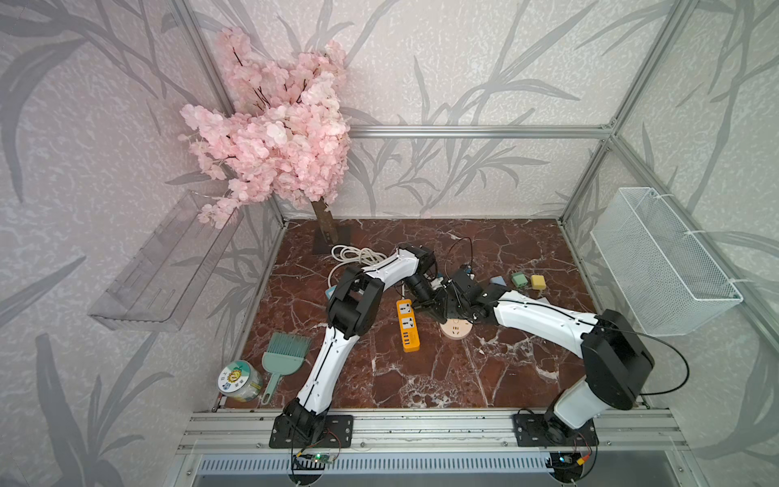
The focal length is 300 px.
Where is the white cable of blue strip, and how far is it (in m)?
(345, 254), 1.098 m
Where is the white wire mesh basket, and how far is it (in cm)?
(670, 279), 63.1 cm
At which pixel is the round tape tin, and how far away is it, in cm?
(241, 380), 75.2 cm
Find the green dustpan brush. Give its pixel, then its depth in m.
(285, 354), 0.875 m
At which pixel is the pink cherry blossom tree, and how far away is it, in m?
(284, 137), 0.590 m
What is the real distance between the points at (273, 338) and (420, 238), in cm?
61.0
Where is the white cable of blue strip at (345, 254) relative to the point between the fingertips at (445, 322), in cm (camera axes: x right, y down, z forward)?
-34.4, -19.7, 19.5
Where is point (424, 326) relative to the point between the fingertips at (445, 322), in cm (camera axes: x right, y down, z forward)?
-6.3, 2.3, 3.1
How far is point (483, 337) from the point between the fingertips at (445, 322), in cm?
12.8
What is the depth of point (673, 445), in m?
0.733
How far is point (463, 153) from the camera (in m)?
1.052
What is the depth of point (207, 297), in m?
0.843
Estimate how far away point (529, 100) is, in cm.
91.1
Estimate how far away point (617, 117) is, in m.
0.926
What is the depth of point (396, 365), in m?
0.860
